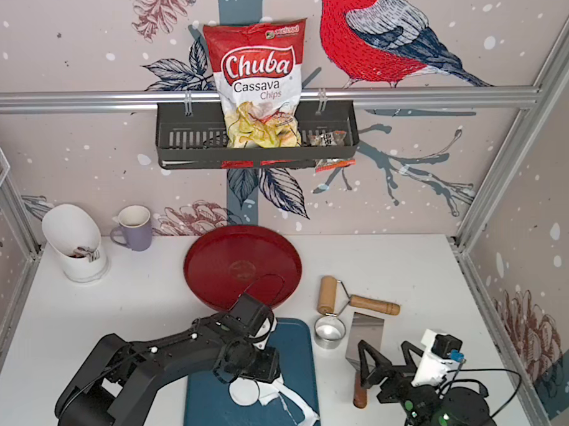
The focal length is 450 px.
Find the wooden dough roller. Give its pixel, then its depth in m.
(327, 285), 1.115 m
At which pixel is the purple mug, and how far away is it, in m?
(136, 220), 1.180 m
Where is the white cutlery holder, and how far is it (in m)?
(74, 233), 1.098 m
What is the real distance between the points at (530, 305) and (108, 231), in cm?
101.2
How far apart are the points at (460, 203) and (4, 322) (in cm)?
123.8
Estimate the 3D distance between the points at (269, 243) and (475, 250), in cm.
57.4
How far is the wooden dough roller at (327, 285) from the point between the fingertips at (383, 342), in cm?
33.4
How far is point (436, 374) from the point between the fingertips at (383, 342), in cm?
12.0
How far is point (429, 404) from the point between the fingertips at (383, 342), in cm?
14.0
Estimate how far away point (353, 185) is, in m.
1.185
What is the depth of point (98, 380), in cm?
54.3
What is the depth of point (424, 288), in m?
1.143
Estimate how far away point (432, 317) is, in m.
1.085
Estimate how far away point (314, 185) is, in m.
1.180
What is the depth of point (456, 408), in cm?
60.2
